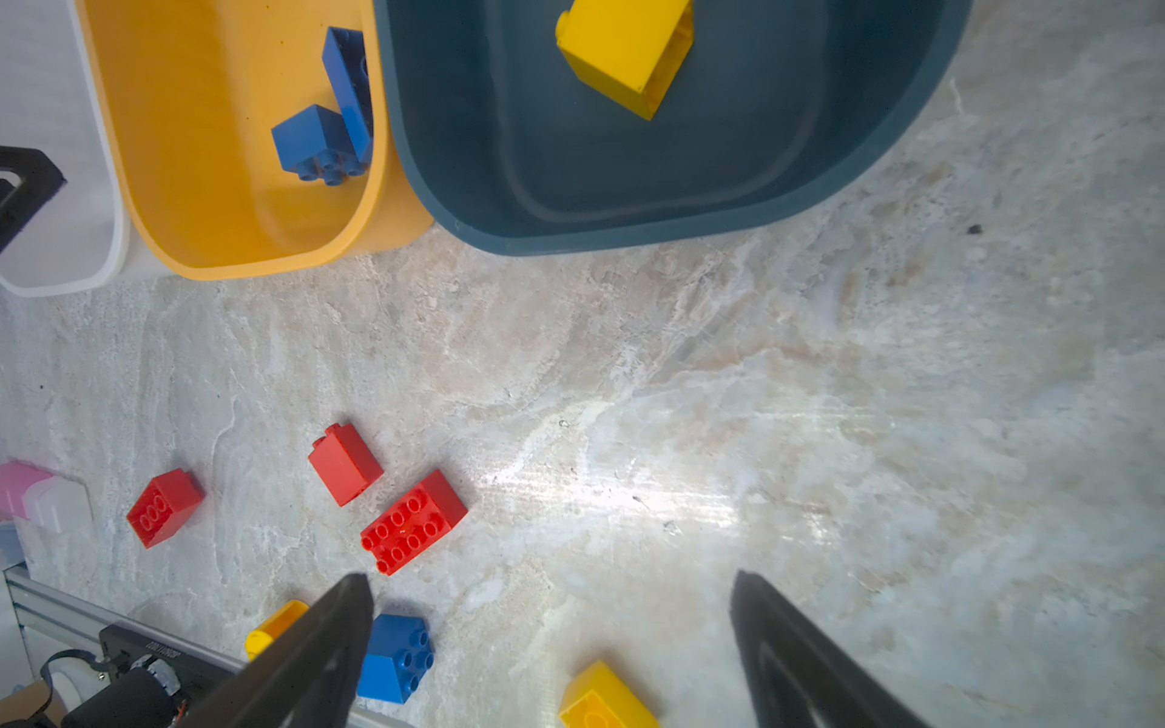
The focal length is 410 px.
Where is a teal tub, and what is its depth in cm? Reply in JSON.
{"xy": [568, 214], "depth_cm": 19.1}
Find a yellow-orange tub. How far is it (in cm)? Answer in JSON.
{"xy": [378, 208], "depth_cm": 15.8}
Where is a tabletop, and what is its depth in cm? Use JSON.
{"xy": [820, 410], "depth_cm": 17.7}
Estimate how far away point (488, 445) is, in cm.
23.6
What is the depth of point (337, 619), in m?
0.08
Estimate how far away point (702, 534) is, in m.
0.20
